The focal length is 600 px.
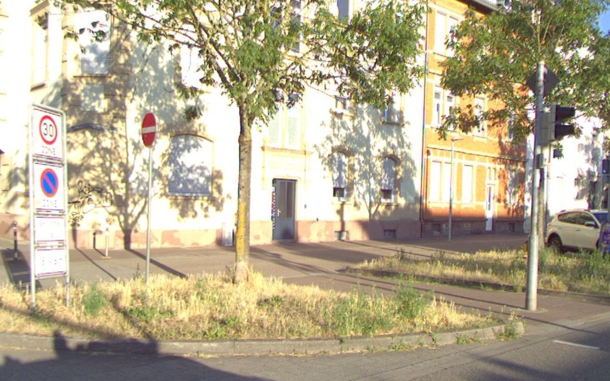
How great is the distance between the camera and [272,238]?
21.9 meters

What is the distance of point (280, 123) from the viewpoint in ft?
73.9

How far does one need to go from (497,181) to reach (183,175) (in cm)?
2100

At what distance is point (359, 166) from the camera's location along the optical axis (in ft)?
84.7

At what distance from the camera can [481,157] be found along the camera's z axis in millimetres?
33062

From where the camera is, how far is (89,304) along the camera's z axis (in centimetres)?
759

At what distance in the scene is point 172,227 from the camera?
1913cm

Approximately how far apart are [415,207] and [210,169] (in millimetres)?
11994

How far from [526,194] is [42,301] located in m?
33.3

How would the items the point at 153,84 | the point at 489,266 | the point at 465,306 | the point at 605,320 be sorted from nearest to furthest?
the point at 605,320 → the point at 465,306 → the point at 489,266 → the point at 153,84

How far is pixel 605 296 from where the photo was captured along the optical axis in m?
11.0

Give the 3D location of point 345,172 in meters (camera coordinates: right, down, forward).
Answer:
(1.66, -0.74, 25.45)

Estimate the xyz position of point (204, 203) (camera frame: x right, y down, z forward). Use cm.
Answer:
(-345, 44, 2004)

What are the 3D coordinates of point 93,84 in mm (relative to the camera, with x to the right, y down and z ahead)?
(-6438, -3126, 17751)

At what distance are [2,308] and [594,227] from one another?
18370mm

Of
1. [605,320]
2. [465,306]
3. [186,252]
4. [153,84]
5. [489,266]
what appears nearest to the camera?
[605,320]

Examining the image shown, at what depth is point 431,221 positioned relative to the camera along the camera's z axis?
2950cm

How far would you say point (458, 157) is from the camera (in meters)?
31.2

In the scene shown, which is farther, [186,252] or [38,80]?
[38,80]

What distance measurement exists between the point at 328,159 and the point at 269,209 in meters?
3.93

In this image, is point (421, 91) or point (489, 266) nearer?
point (489, 266)

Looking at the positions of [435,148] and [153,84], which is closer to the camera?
[153,84]

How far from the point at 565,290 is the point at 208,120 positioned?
494 inches
